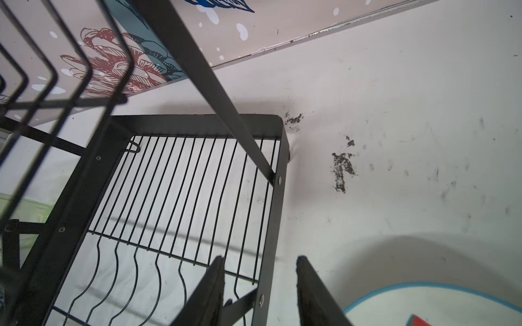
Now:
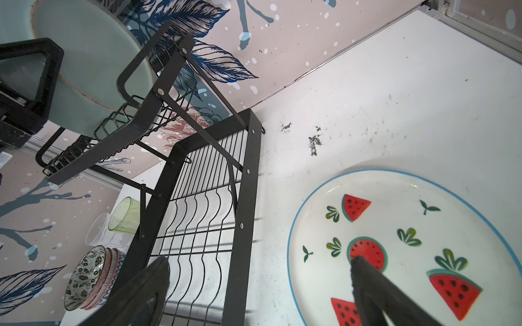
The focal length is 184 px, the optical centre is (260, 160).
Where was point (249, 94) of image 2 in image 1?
[233, 38]
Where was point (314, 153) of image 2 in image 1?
[341, 187]
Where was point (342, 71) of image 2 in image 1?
[396, 45]
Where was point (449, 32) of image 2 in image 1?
out of view
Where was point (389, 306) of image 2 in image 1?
on the gripper
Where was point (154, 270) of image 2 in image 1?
on the gripper
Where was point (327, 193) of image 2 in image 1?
[380, 303]
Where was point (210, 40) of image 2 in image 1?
out of view
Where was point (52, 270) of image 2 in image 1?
out of view
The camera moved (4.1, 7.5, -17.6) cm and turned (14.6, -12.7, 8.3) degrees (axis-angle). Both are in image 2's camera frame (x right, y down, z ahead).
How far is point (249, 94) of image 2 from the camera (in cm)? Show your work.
Same point in image 1: (233, 38)
Lens distortion: small, but non-square pixels can throw off triangulation
Depth by eye ≈ 56.8 cm
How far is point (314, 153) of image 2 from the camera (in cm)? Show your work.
Same point in image 1: (341, 187)
Lens distortion: small
With the camera's turn undone = (341, 187) rotated by (-14.6, 12.7, -8.3) degrees = (412, 227)
Parallax in x = 412 - 314 = 98 px
Pixels from centre = 412 - 260 = 152 px
Depth = (focal length × move right - pixels from centre × move ahead) / parallax = (184 × 4.1 - 152 × (-17.6)) / 98 = (754.4 - (-2675.2)) / 98 = 3429.6 / 98 = 35.0 cm
